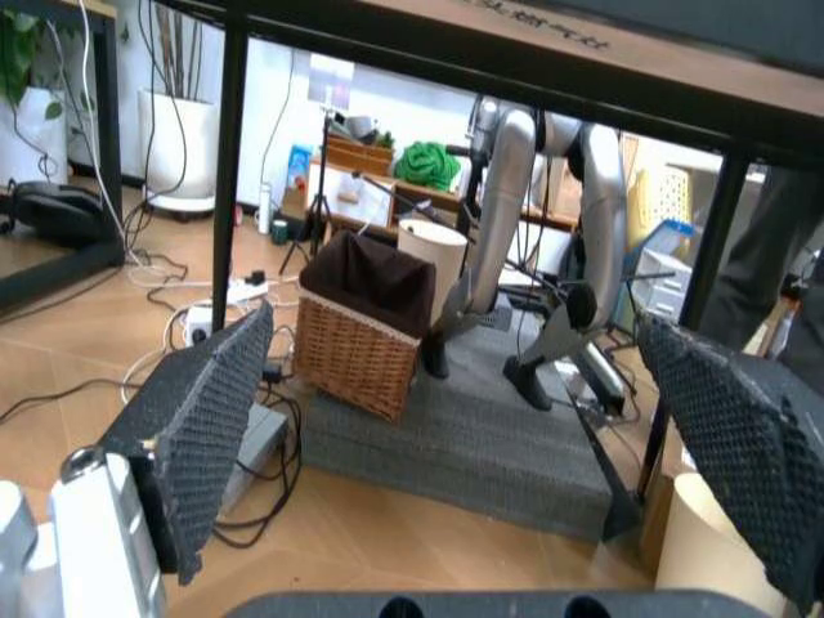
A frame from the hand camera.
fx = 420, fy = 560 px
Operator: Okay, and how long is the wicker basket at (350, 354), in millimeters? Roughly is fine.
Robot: 290mm
